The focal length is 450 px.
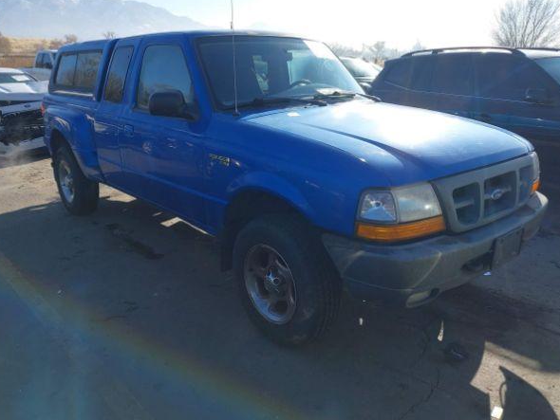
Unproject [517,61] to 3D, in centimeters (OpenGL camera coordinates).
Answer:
(294, 184, -553)

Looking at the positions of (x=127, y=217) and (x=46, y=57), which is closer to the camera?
(x=127, y=217)

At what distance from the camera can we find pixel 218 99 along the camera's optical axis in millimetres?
3226

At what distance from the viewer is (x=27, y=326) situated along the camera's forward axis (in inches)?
128

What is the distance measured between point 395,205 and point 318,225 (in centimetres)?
44

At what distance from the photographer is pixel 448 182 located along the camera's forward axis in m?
2.41

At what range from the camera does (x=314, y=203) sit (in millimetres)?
2462

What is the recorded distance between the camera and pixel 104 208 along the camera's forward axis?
5.93 metres

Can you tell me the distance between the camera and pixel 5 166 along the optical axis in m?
8.72

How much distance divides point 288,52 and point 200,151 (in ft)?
4.20

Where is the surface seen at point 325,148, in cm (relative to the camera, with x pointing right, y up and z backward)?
(25, 35, -250)

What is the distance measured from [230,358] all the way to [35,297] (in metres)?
1.87

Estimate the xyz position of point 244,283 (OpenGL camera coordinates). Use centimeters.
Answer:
(-25, -51, -309)

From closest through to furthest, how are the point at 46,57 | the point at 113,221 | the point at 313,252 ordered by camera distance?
the point at 313,252, the point at 113,221, the point at 46,57

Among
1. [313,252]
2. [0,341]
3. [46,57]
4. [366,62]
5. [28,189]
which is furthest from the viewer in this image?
[46,57]

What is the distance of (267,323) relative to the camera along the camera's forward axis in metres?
2.98

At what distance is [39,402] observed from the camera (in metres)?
2.53

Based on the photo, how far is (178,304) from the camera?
3528 millimetres

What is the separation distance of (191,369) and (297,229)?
110cm

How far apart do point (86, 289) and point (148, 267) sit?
59 centimetres

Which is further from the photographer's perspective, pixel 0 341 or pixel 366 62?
pixel 366 62

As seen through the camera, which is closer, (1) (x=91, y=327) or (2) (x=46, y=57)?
(1) (x=91, y=327)

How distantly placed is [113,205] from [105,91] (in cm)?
200
